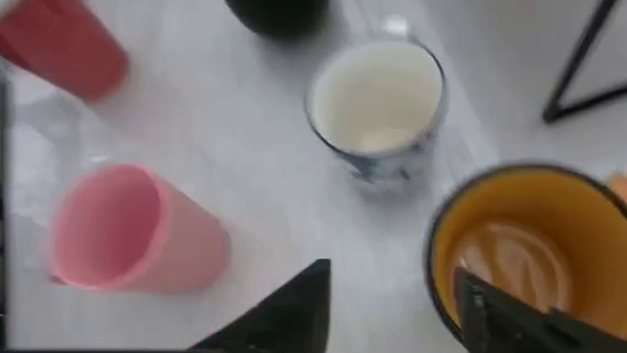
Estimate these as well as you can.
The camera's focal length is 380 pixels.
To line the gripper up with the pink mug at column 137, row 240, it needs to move nineteen centimetres left.
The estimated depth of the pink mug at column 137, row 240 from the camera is thirty-one centimetres.
